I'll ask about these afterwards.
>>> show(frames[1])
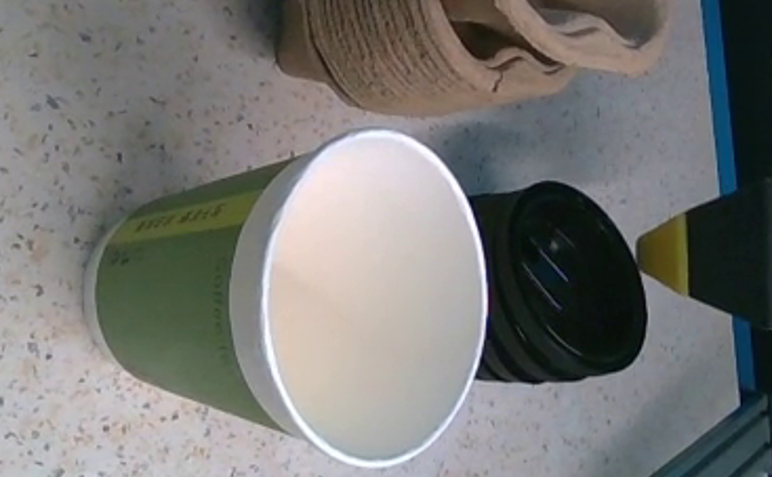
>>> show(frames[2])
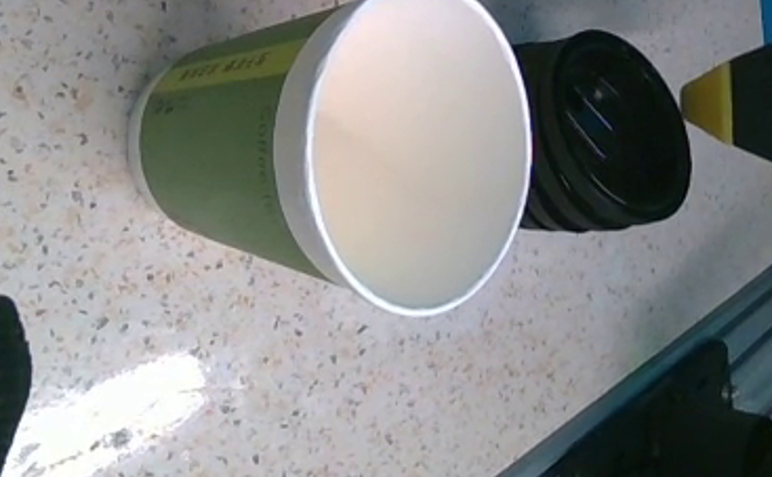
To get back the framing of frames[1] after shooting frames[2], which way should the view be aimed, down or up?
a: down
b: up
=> b
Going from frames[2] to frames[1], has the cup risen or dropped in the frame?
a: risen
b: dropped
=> b
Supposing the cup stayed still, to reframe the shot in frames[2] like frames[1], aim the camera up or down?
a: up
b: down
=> a
